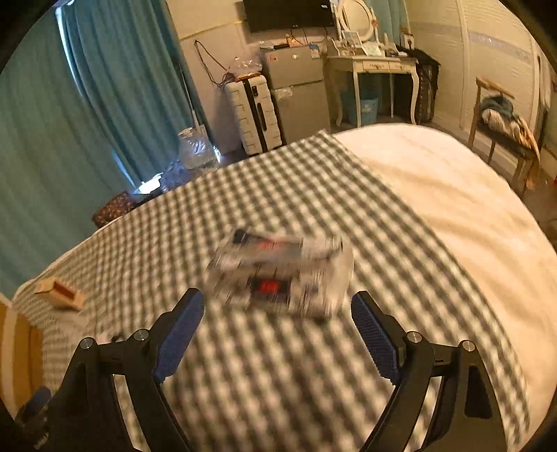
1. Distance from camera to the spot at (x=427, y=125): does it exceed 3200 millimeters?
no
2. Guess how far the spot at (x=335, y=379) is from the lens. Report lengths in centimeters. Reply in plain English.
Along the camera's viewing axis, the spot at (x=335, y=379) is 13 centimeters out.
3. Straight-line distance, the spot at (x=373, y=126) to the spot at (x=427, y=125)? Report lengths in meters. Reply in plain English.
The real-world distance between the spot at (x=373, y=126) and the spot at (x=427, y=125) is approximately 1.86 meters.
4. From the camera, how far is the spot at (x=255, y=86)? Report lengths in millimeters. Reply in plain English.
Along the camera's viewing axis, the spot at (x=255, y=86) is 1092 millimeters out.
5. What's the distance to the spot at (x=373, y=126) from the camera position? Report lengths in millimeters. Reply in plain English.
Looking through the camera, the spot at (x=373, y=126) is about 326 millimeters away.
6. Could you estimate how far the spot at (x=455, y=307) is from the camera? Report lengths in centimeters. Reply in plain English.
The spot at (x=455, y=307) has a depth from the camera of 13 centimeters.
